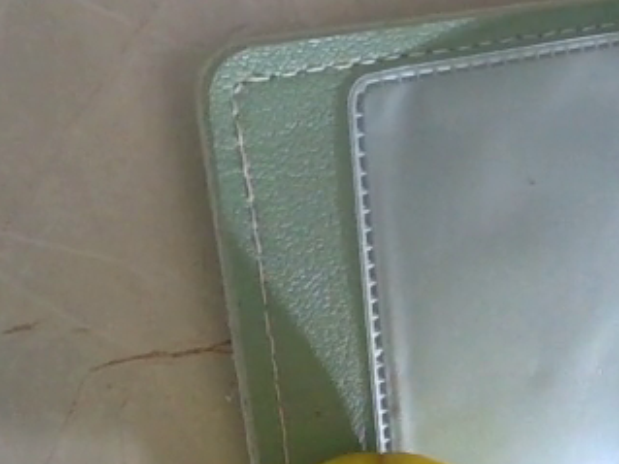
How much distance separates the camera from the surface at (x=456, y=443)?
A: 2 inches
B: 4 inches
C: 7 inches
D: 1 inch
B: 4 inches

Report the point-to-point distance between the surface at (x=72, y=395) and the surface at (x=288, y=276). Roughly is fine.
1 inch

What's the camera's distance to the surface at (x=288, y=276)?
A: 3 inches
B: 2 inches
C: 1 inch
A: 3 inches

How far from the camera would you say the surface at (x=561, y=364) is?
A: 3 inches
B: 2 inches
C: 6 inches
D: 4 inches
D: 4 inches

